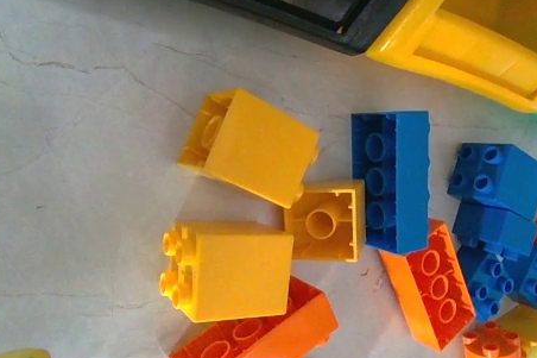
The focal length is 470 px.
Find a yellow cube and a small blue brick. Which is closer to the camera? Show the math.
Yellow cube: pixel (245, 143), depth ≈ 16.5 cm
Small blue brick: pixel (390, 140), depth ≈ 21.0 cm
Compare the depths: 16.5 < 21.0
Closer to the camera: yellow cube
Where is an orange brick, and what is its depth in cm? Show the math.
Pixel: (427, 276)
Edges: (398, 300), (462, 275)
Span in pixels = √((462 - 398)² + (300 - 275)²) = 69 px
True span ≈ 3.8 cm
Distance from the camera = focal length · true span / span in pixels = 470 · 3.8 / 69 = 25.9 cm
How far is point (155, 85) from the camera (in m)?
0.178
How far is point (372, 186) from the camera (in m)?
0.220
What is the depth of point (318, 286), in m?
0.228
